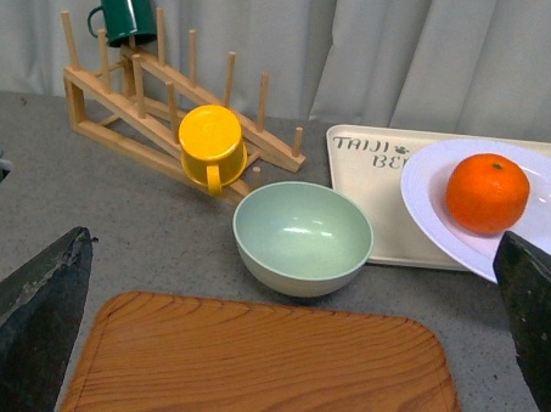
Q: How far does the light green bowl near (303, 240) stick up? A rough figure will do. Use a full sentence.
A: As it sits, the light green bowl near (303, 240) is 6 centimeters tall.
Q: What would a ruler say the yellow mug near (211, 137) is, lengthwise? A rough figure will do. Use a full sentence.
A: Measured end to end, the yellow mug near (211, 137) is approximately 10 centimeters.
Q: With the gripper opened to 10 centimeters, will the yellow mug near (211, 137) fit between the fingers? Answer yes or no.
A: Yes
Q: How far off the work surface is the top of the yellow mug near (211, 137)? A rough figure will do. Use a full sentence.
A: The top of the yellow mug near (211, 137) is 12 centimeters above the work surface.
